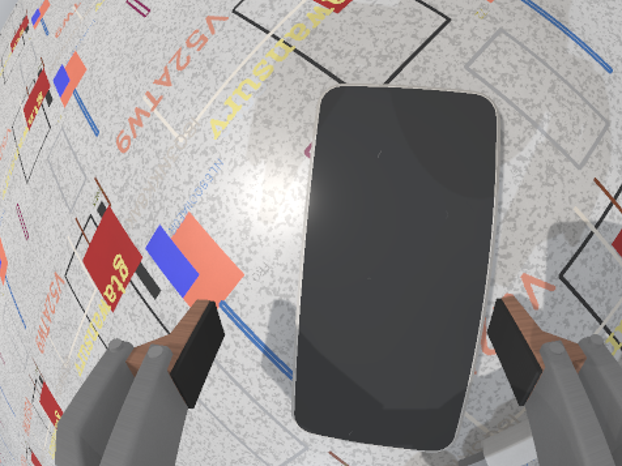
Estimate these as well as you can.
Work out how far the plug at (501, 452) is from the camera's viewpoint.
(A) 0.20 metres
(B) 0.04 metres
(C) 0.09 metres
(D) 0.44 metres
(C) 0.09 metres
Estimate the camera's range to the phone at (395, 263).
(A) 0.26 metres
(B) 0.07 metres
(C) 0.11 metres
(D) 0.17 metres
(C) 0.11 metres
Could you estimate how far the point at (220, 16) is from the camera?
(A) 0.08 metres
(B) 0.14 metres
(B) 0.14 metres
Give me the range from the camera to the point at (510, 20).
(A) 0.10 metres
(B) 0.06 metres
(A) 0.10 metres
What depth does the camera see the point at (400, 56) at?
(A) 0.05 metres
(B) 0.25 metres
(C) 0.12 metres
(C) 0.12 metres
